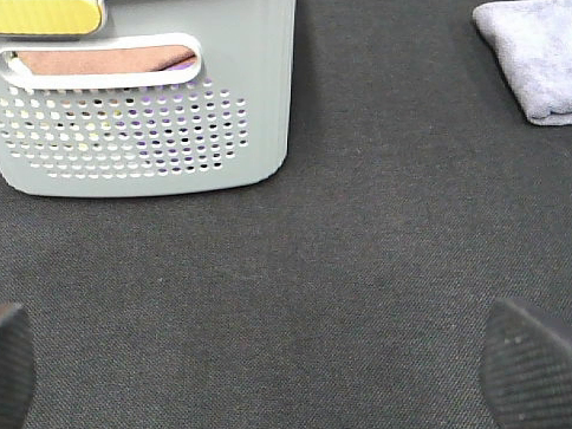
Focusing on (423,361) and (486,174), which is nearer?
(423,361)

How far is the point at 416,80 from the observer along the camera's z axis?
0.524 metres

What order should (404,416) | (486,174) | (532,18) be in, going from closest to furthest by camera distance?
(404,416) < (486,174) < (532,18)

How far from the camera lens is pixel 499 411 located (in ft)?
0.370

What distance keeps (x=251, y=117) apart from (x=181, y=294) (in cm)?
12.8

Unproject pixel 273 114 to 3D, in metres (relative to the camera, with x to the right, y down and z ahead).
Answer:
(-0.008, -0.068, 0.391)

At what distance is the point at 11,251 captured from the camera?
16.34 inches

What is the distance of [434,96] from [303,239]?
0.192 meters

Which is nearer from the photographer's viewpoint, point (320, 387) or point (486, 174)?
point (320, 387)

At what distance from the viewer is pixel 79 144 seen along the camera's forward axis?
38.5 cm

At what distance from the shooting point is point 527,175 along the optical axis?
1.504ft

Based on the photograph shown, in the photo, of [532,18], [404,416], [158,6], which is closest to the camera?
[158,6]

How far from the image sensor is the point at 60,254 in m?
0.413

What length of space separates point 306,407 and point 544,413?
26.6 cm

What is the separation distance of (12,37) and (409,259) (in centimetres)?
28.5

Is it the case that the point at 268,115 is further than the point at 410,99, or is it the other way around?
the point at 410,99

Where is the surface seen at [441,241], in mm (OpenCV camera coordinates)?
(109, 19, 421)

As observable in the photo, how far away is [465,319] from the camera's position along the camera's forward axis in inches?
15.20

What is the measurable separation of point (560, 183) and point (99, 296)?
34.7 cm

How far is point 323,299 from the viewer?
1.286ft

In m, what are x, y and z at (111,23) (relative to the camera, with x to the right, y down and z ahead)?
(-0.092, -0.101, 0.301)

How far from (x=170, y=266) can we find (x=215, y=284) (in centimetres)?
3.5

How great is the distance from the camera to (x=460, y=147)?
0.476 metres
